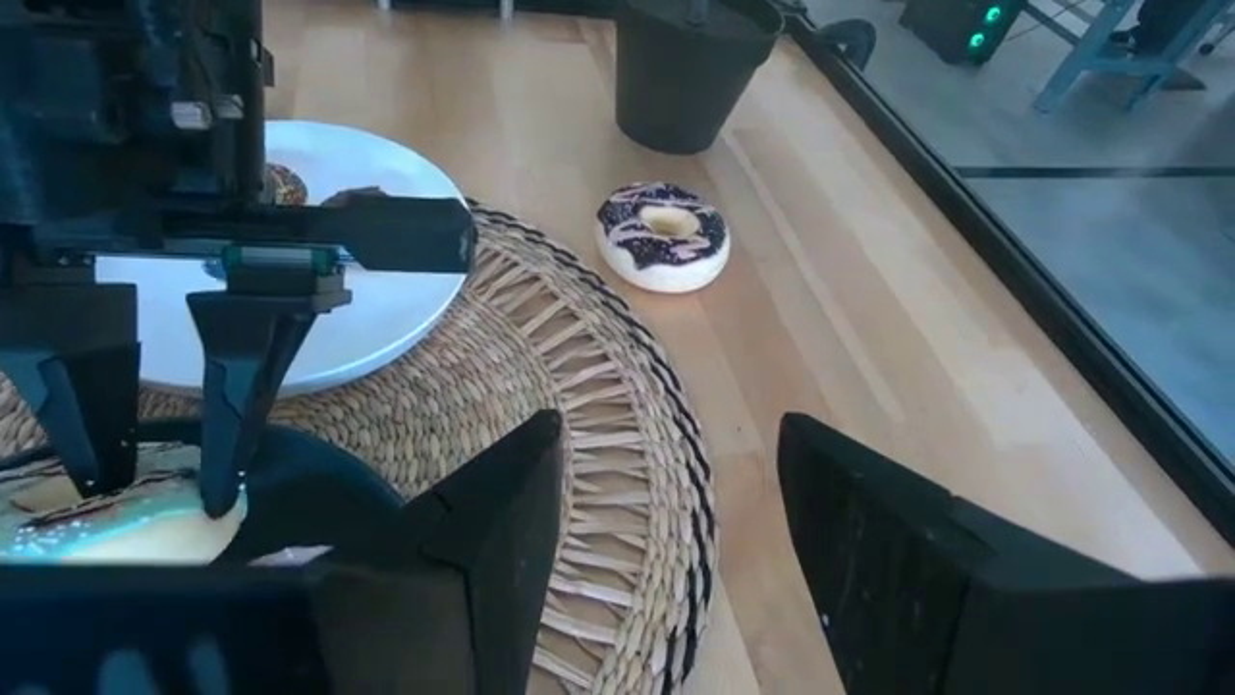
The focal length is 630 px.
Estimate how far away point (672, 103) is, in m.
0.444
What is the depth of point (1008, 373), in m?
0.393
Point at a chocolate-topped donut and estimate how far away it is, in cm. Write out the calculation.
Pixel: (662, 232)
Edges: (599, 237), (728, 237)
Span in the image = 728 − 599 = 129 px
Actual span ≈ 7.8 cm
Distance from the camera = focal length × actual span / span in the image = 630 × 7.8 / 129 = 38.1 cm
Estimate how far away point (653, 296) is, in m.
0.375
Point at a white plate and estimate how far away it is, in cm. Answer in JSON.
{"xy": [340, 157], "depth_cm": 37.4}
